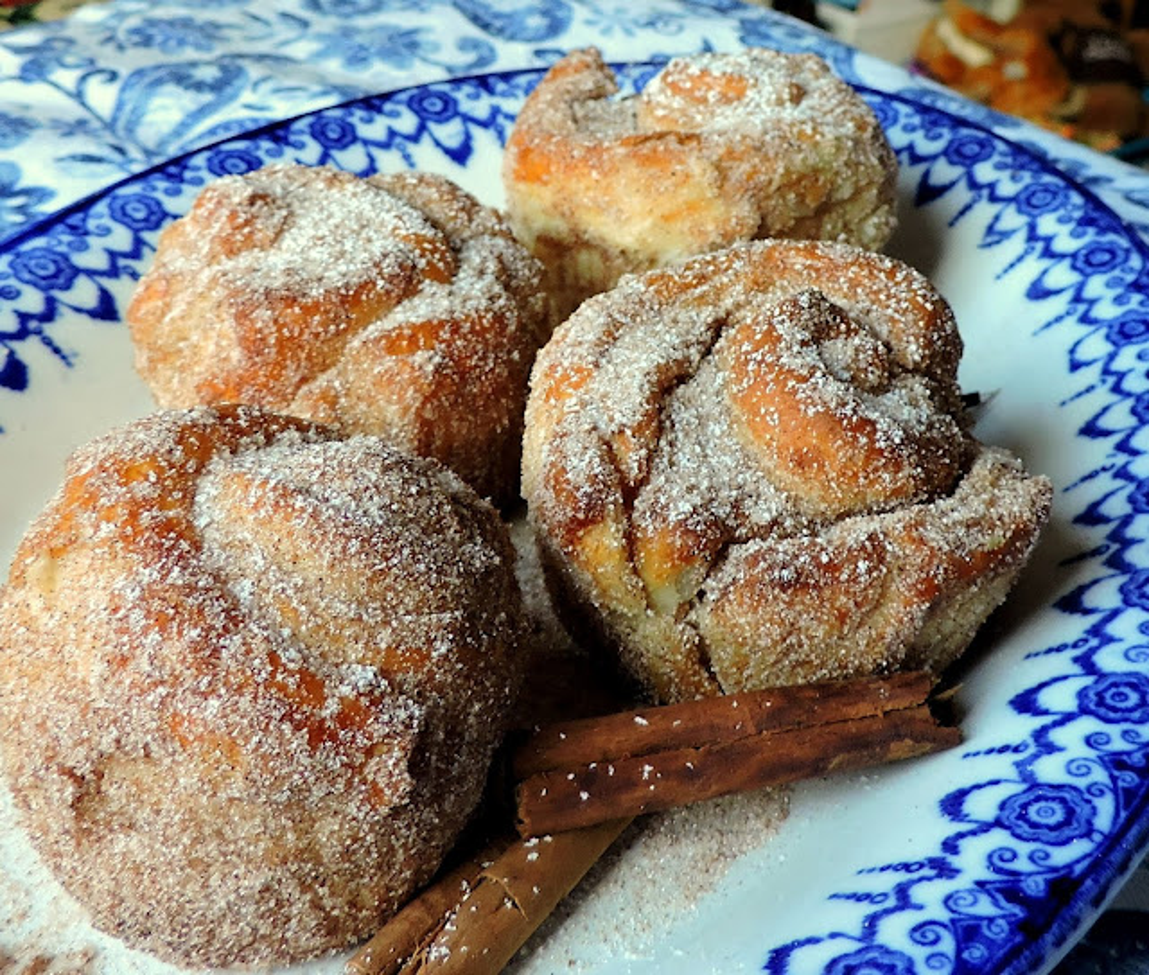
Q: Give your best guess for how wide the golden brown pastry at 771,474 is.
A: 0.08 m
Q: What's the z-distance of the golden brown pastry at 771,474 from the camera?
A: 0.29 m
